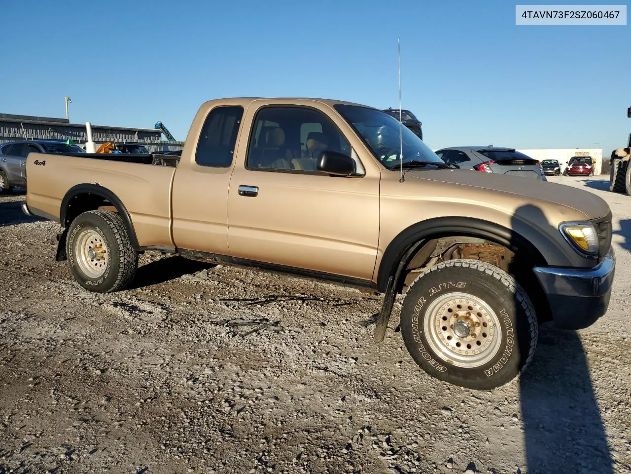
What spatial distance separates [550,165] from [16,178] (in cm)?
3502

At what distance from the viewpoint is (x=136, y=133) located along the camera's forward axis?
3534 cm

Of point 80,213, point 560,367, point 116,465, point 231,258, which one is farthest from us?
point 80,213

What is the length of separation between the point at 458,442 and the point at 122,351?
2461 mm

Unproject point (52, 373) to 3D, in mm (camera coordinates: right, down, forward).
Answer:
(-1785, 920, 3191)

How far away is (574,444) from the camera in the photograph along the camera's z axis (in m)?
2.48

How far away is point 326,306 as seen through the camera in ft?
15.3

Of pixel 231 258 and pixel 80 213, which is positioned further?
pixel 80 213

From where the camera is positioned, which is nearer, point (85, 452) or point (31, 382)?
point (85, 452)

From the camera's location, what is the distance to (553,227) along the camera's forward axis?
9.48 ft

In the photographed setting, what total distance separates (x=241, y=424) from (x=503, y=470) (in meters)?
1.38

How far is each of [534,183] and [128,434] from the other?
3112 millimetres

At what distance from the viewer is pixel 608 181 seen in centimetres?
2712

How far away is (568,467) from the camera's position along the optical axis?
2.29 m

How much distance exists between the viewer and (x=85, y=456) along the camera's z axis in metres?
2.34

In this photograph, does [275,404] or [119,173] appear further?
[119,173]

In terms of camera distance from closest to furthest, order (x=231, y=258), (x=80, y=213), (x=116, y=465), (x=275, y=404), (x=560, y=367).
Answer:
1. (x=116, y=465)
2. (x=275, y=404)
3. (x=560, y=367)
4. (x=231, y=258)
5. (x=80, y=213)

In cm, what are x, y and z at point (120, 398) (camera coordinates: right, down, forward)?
(-120, 99, 289)

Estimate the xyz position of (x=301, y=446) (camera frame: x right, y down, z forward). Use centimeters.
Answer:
(-7, 109, 246)

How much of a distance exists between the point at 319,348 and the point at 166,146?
35.4m

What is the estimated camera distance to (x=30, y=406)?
9.13ft

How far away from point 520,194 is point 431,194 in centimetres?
57

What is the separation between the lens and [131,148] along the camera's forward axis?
19.4 metres
